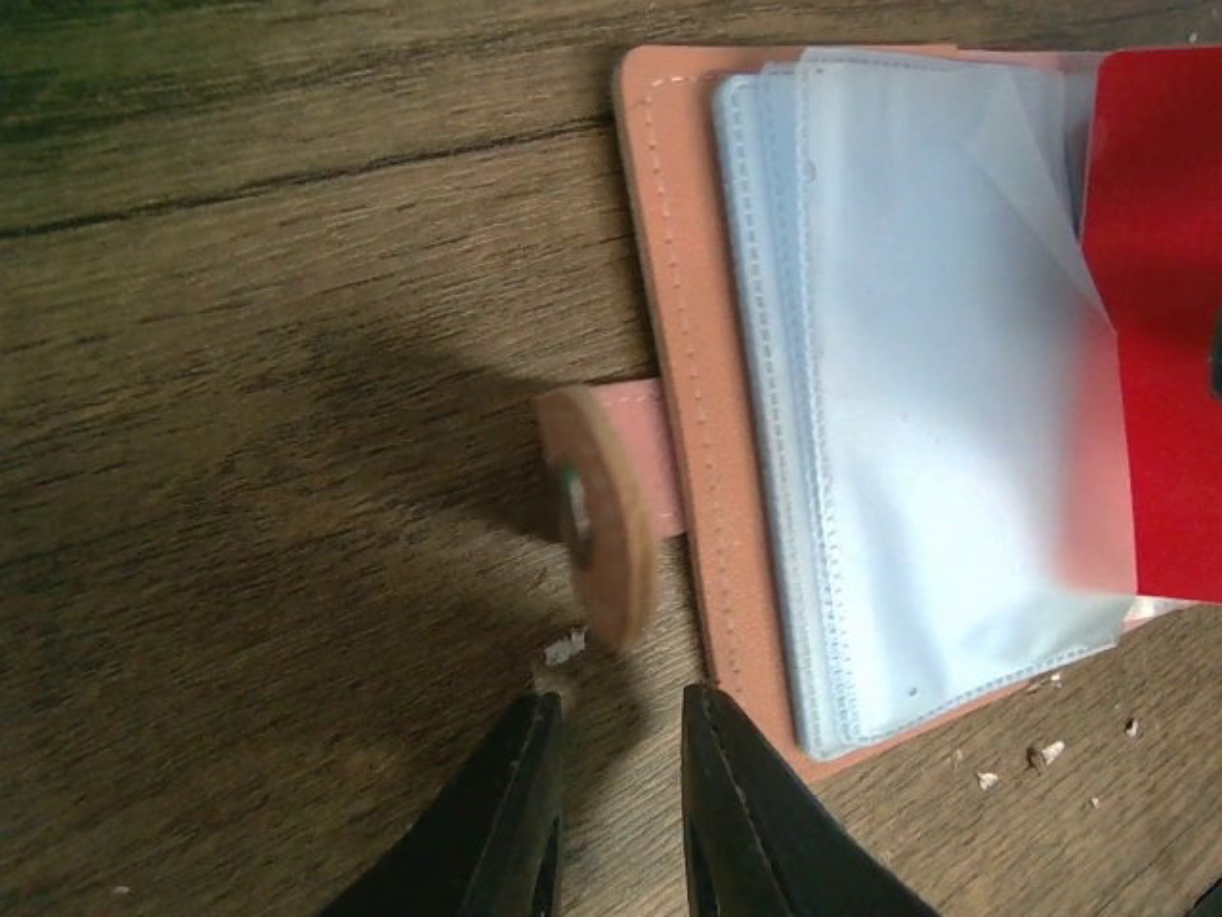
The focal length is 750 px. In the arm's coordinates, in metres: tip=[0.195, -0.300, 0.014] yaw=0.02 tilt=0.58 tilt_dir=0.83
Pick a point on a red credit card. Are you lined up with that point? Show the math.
Red credit card: pixel (1152, 228)
Going straight down, the gripper lands at: (603, 721)
Error right in the image ≈ 0.087 m
Error up in the image ≈ 0.070 m
Image right, in the arm's axes = (cos(yaw), sin(yaw)) = (cos(0.02), sin(0.02)) = (1.000, 0.020)
Image up, in the arm's axes = (-sin(yaw), cos(yaw)) = (-0.020, 1.000)
Move = error right × image right + error up × image up = 0.087 × (1.000, 0.020) + 0.070 × (-0.020, 1.000) = (0.086, 0.072) m
Target = tip + move = (0.195, -0.300) + (0.086, 0.072) = (0.281, -0.228) m
Distance to move = √(0.086² + 0.072²) = 0.112 m
Lined up (within 0.02 m)? 0.112 ≥ 0.02, so no
